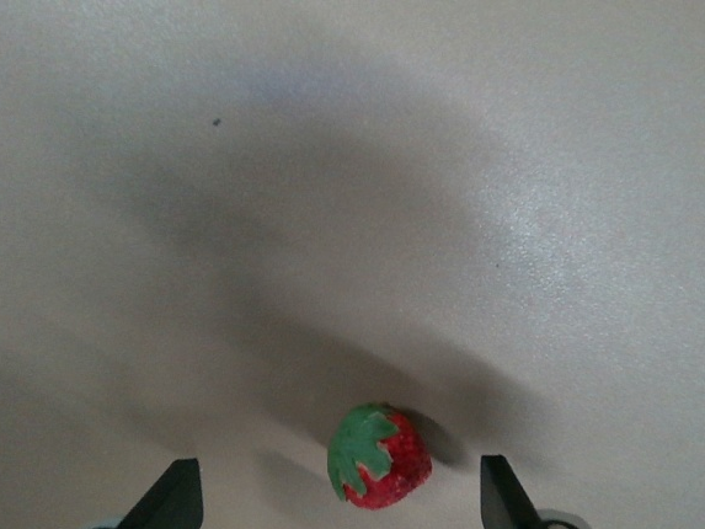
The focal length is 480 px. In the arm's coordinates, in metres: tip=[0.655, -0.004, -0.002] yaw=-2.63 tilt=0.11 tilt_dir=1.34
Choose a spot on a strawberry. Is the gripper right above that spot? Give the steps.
Strawberry: at (377, 458)
Going straight down, the gripper lands at: (342, 470)
Error right in the picture ≈ 0.013 m
Error up in the picture ≈ 0.015 m
Picture right, in the arm's axes = (cos(yaw), sin(yaw)) = (cos(-2.63), sin(-2.63)) = (-0.872, -0.490)
Picture up, in the arm's axes = (-sin(yaw), cos(yaw)) = (0.490, -0.872)
Move = error right × picture right + error up × picture up = 0.013 × (-0.872, -0.490) + 0.015 × (0.490, -0.872) = (-0.004, -0.019) m
Goal = tip + move = (0.655, -0.004) + (-0.004, -0.019) = (0.651, -0.023) m
Length of the move = √((-0.004)² + (-0.019)²) = 0.019 m
Lined up (within 0.02 m)? 0.019 < 0.02, so yes
